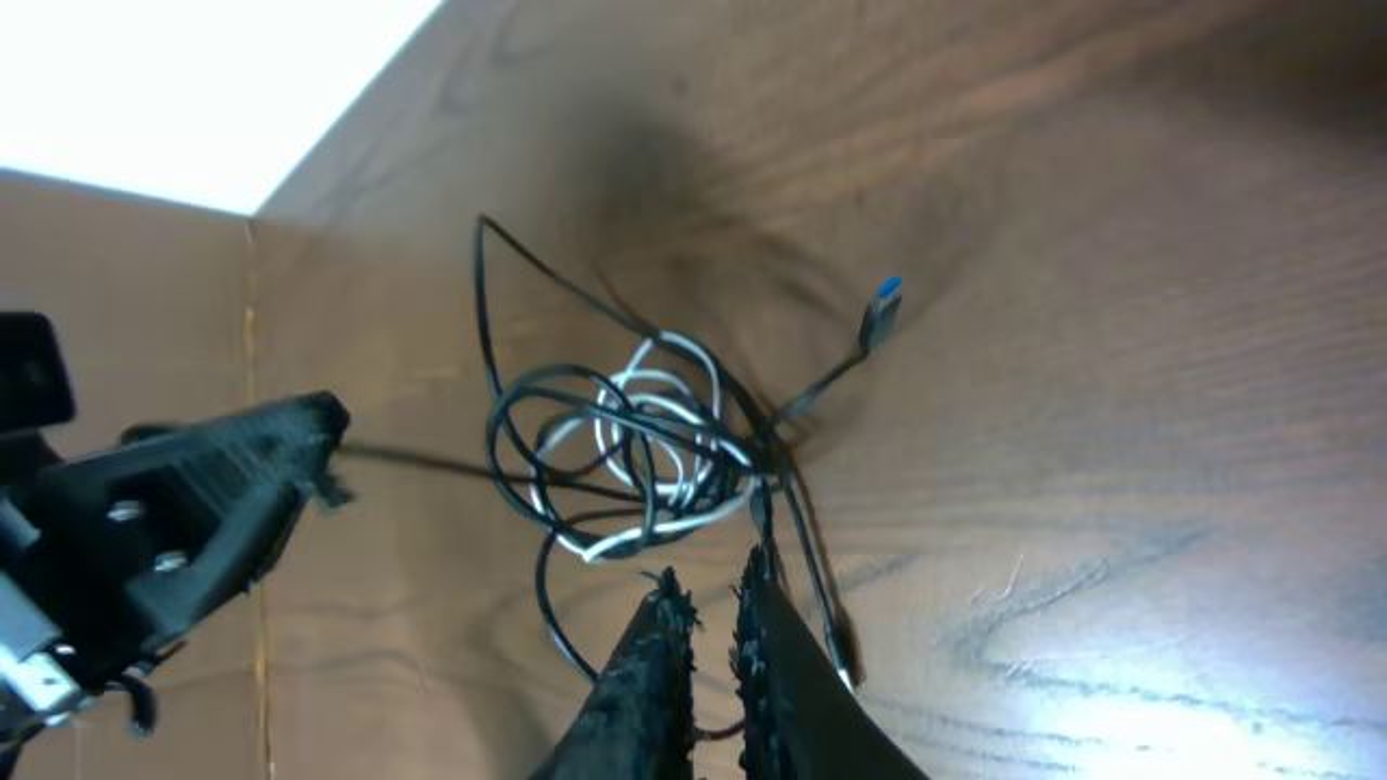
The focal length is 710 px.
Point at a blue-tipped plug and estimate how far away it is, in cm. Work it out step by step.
Pixel: (878, 317)
Endpoints: (868, 349), (892, 279)
Size in pixels = √((892 − 868)² + (349 − 279)²) = 74 px
True size ≈ 3.6 cm
Depth = focal length × true size / size in pixels = 710 × 3.6 / 74 = 34.5 cm
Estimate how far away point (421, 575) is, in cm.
62.9
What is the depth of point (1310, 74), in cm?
24.1
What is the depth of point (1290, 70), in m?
0.244
